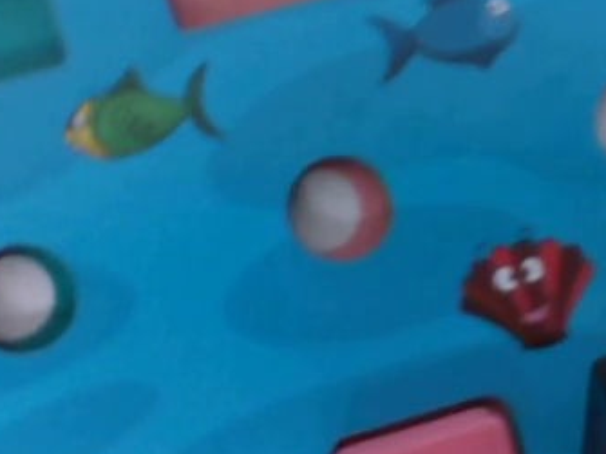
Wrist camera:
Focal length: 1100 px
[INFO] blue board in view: Yes
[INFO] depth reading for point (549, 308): 0.127 metres
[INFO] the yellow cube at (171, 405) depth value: Not visible
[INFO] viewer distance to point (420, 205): 0.128 metres
